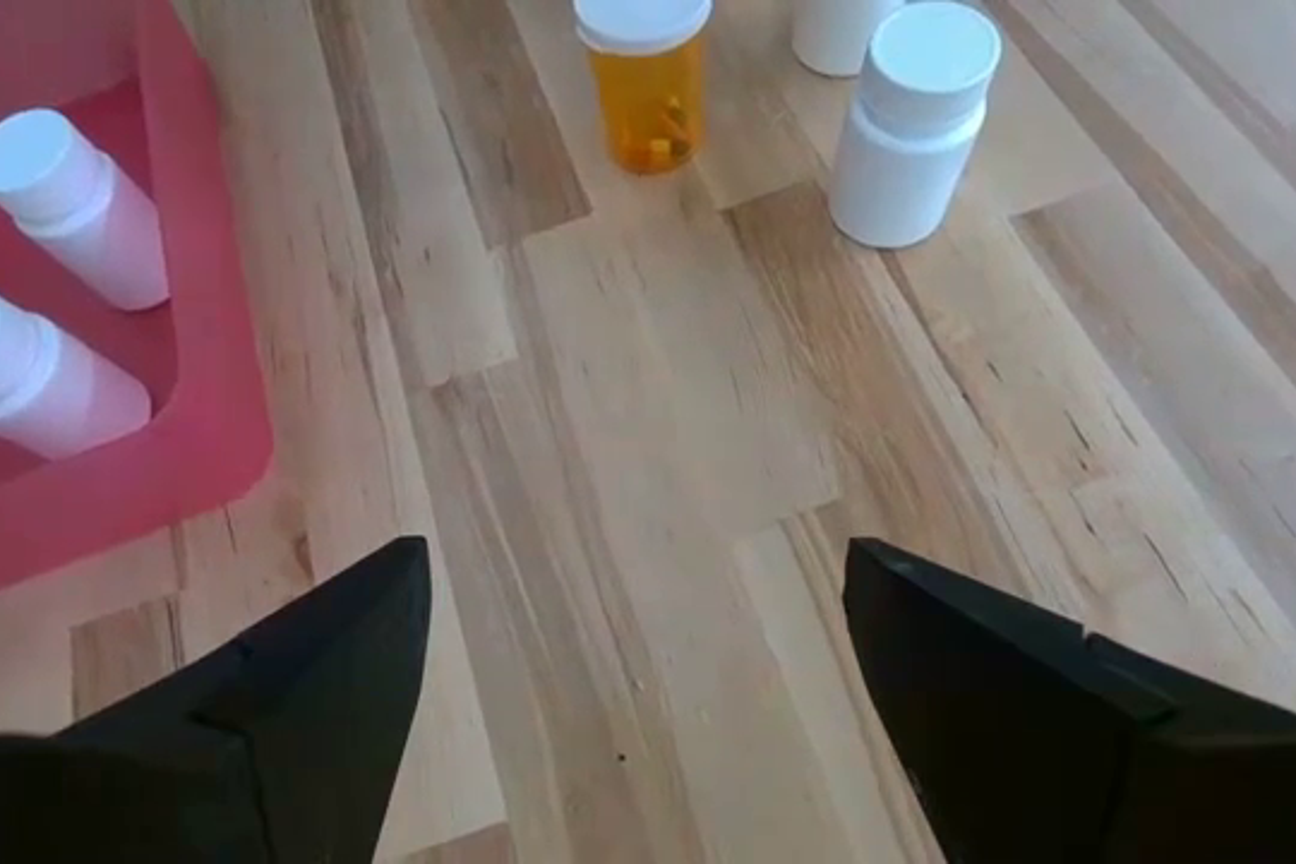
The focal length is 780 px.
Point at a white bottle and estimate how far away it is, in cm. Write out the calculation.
Position in the image: (73, 202)
Edge pixels: (45, 248), (122, 171)
Apparent size = √((122 − 45)² + (248 − 171)²) = 109 px
True size ≈ 3.8 cm
Depth = focal length × true size / apparent size = 780 × 3.8 / 109 = 27.2 cm
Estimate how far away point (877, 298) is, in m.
0.267
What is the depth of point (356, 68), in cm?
35.2
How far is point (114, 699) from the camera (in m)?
0.252
